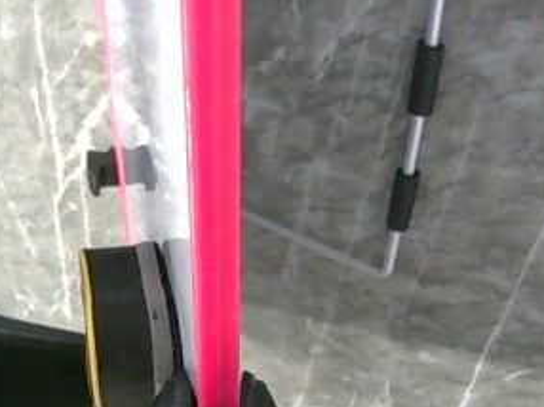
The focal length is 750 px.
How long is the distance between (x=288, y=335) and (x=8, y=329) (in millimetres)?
251

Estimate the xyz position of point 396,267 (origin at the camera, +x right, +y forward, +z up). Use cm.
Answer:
(5.6, 33.9, -2.9)

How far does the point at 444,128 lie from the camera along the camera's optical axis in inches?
11.70

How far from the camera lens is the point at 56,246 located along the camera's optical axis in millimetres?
517

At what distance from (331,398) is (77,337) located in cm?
25.4

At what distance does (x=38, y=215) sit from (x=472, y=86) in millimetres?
330

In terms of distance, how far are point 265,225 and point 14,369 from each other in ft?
0.71

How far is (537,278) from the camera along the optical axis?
29.8 centimetres

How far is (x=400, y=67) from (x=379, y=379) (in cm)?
16.2

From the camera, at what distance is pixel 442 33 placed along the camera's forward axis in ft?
0.93

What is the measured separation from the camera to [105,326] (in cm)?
15.7

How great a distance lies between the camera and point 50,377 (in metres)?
0.17

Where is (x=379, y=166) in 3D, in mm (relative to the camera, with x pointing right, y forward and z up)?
(45, 323, 15)

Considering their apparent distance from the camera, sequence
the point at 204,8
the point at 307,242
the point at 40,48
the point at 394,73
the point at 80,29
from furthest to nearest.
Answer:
the point at 40,48, the point at 80,29, the point at 307,242, the point at 394,73, the point at 204,8

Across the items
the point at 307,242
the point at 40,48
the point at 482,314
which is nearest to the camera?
the point at 482,314

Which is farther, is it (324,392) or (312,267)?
(324,392)

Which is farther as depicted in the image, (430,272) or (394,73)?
(430,272)

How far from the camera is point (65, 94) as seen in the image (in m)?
0.43

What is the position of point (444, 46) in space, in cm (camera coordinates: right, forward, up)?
(6.2, 28.4, 5.6)

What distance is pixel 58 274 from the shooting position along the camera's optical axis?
0.53m

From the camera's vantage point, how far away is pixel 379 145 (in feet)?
1.05

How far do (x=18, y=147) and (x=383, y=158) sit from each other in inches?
10.70

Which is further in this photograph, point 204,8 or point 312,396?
point 312,396
